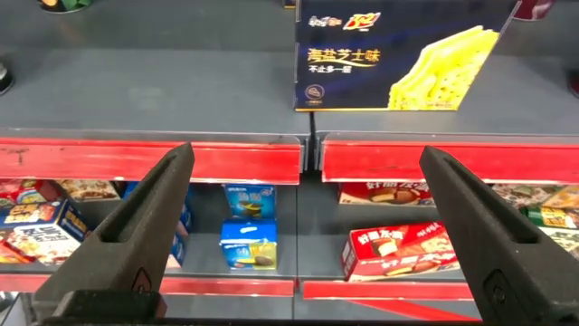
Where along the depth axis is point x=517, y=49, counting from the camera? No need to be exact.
36 centimetres.
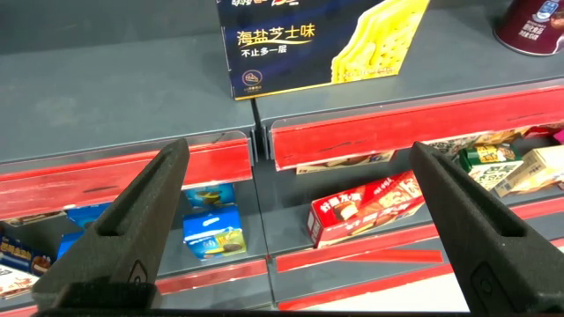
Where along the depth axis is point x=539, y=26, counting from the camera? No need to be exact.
27 centimetres.
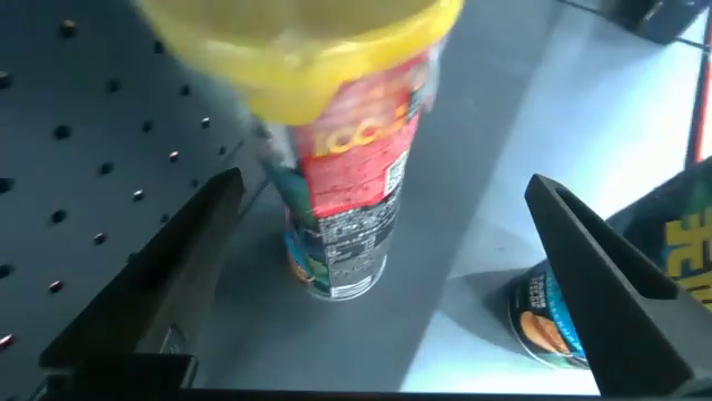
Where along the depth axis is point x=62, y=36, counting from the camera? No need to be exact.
11 centimetres.
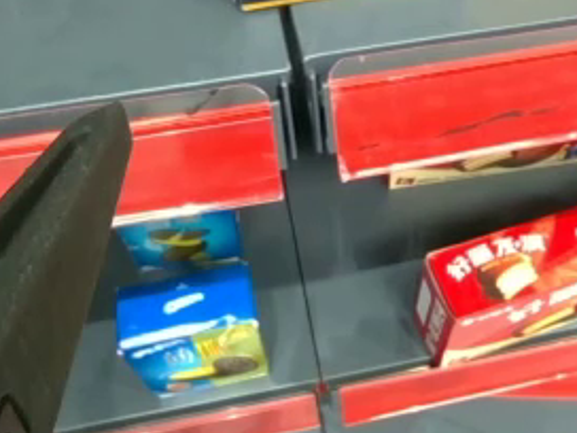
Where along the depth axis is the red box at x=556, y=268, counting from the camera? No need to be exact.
51 centimetres.
